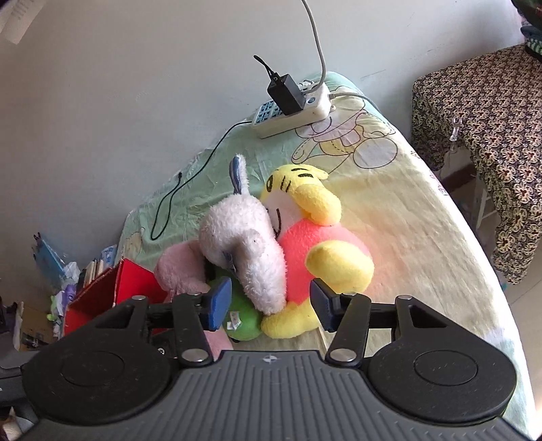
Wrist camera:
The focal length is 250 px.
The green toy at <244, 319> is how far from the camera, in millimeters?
235 millimeters
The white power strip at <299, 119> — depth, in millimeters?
438 millimeters
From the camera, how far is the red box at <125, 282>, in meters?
0.296 meters
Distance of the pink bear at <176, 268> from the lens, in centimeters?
25.3 centimeters
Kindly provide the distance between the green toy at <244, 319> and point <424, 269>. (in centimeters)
18.7 centimeters
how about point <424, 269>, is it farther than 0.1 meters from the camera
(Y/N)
Y
